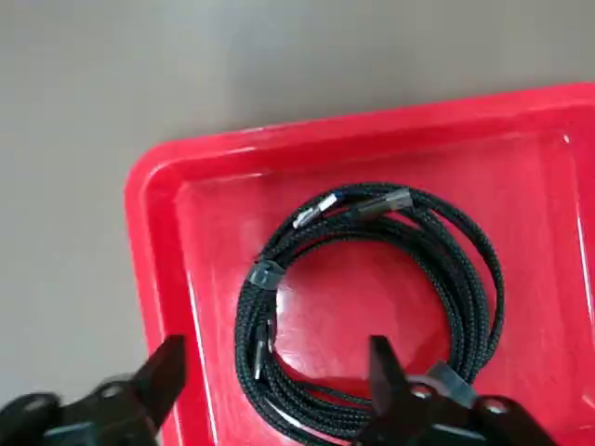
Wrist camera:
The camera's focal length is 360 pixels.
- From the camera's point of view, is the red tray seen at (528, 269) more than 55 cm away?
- Nope
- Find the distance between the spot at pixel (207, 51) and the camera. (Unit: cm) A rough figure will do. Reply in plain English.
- It's roughly 26 cm from the lens.
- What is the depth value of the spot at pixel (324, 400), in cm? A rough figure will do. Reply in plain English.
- Approximately 25 cm.
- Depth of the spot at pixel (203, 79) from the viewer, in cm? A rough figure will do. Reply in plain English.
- Close to 26 cm.
